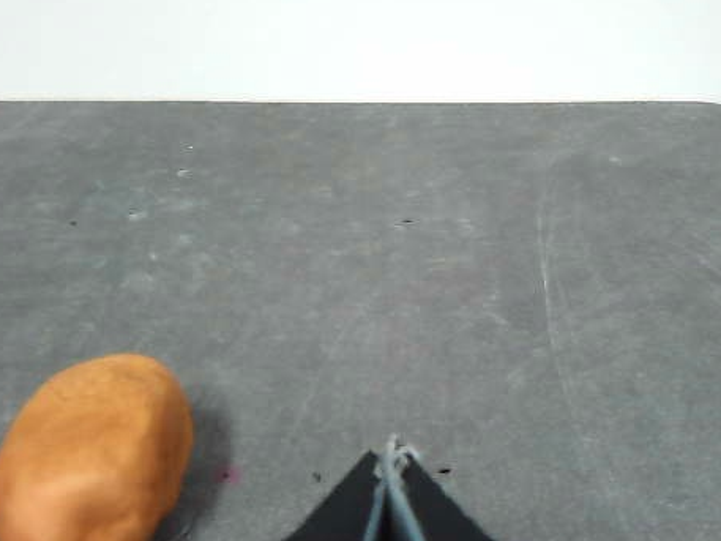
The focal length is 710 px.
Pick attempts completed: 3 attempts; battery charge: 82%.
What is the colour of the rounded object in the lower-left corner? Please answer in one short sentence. The rounded object is orange.
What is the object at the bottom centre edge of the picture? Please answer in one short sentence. It appears to be the tip of the gripper.
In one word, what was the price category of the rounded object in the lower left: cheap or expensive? Unknown.
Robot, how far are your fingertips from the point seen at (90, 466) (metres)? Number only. 0.135
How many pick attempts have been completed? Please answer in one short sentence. 3 attempts have been completed.
